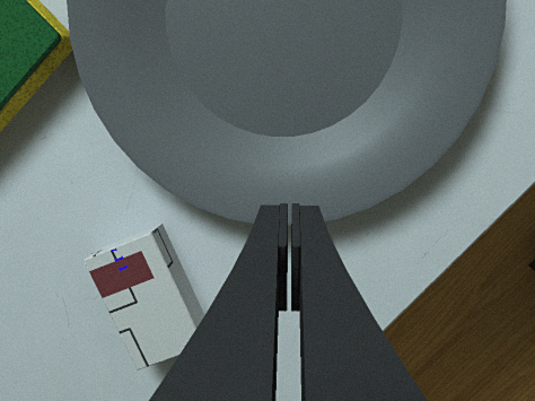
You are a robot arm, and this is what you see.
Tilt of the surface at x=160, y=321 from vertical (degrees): 90
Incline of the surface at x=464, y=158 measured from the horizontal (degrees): 0
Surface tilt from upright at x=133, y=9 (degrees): 71
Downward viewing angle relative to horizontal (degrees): 77
